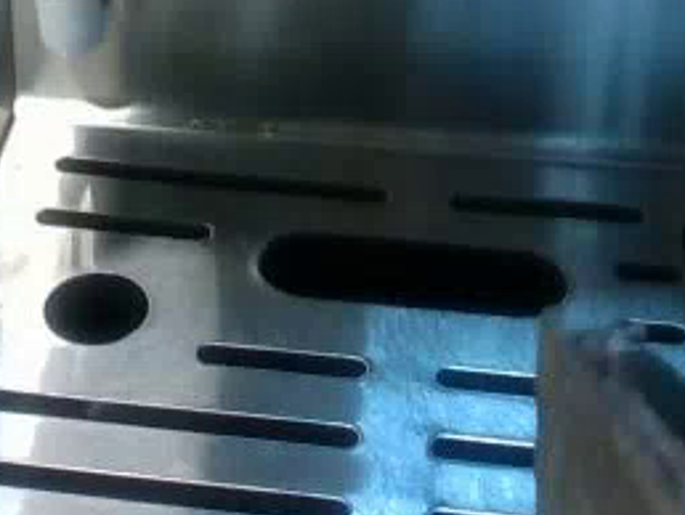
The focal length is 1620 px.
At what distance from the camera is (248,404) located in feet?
0.901

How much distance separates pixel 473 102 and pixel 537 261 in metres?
0.037

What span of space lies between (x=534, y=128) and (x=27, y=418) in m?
0.118

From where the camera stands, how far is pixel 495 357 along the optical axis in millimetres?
285

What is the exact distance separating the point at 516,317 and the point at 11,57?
115 millimetres

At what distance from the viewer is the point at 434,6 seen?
308 mm

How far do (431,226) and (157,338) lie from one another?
0.058 m

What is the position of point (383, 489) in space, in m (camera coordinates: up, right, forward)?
(-0.037, 0.006, 0.262)

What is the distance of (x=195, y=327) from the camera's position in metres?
0.288

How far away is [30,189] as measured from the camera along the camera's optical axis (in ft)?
1.041

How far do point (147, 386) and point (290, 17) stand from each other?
7.9cm

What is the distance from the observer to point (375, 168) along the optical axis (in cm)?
32.0

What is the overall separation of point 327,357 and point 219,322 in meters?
0.021

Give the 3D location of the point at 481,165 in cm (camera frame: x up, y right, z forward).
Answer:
(1.8, 2.7, 32.2)

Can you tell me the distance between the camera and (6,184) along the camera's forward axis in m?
0.319

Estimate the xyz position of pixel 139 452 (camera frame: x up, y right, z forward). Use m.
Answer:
(-0.032, -0.033, 0.266)

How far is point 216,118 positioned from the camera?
32.6 cm

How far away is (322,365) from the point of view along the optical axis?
0.282 m
